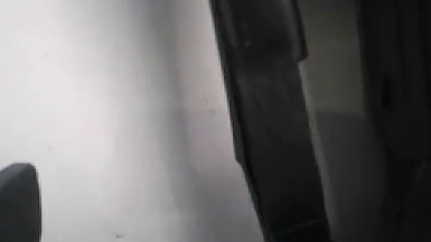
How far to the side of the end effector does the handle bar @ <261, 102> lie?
right 0.2 inches
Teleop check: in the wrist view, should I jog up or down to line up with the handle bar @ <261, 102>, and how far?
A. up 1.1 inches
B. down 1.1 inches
A
